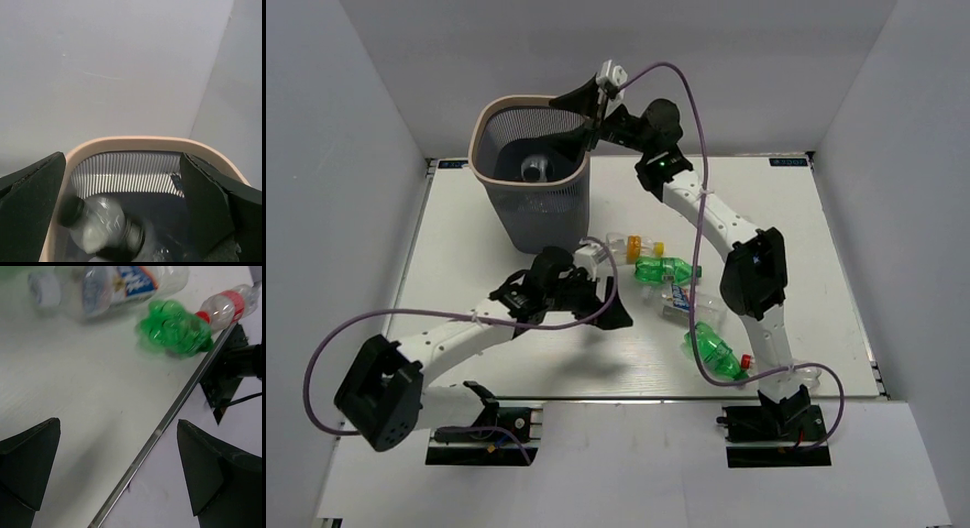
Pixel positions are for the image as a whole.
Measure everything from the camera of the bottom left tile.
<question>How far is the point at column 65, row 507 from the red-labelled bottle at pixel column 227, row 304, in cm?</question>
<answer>39.8 cm or so.</answer>
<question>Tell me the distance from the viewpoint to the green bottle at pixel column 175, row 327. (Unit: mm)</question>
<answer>Approximately 272 mm.</answer>
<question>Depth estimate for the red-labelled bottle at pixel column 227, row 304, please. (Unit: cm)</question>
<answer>Roughly 37.1 cm from the viewpoint.</answer>
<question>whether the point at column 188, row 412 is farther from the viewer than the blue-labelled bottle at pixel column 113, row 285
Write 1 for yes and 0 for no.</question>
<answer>1</answer>
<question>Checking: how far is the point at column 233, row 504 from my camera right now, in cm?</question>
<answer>Roughly 7.1 cm from the viewpoint.</answer>
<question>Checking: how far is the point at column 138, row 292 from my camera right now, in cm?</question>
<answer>Its depth is about 22.7 cm.</answer>
